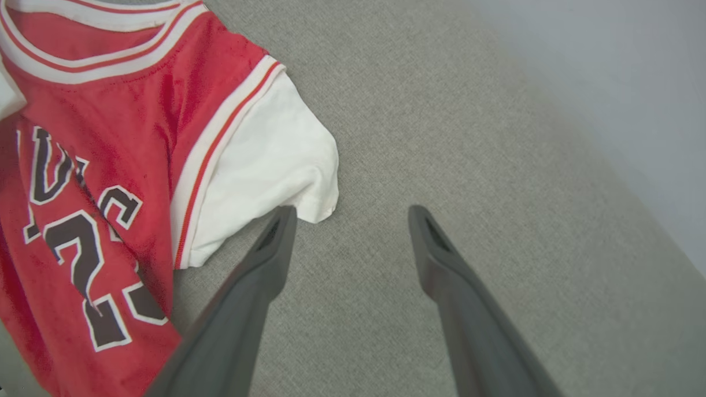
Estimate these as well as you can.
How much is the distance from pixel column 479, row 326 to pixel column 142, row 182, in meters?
Just about 0.200 m.

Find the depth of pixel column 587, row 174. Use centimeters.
26.2 cm or so.

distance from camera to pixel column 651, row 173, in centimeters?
39.9 cm from the camera.

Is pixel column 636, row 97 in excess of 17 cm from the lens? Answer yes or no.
Yes.

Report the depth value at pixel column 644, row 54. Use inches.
Close to 12.4 in.

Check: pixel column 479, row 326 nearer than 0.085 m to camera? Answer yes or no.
Yes.

